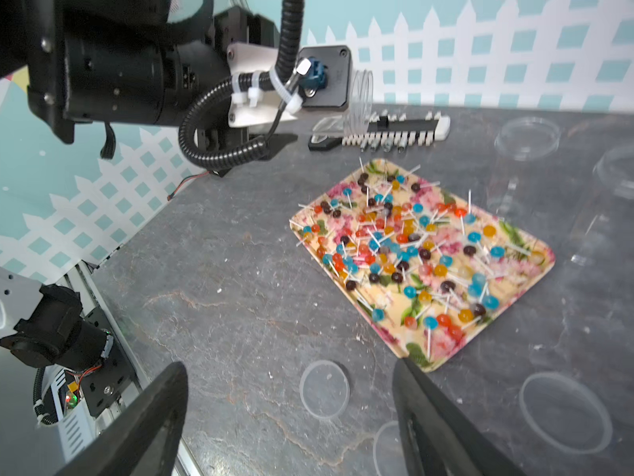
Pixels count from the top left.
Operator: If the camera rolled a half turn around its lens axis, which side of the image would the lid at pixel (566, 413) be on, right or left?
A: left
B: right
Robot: A
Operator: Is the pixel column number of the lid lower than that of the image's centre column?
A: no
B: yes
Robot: A
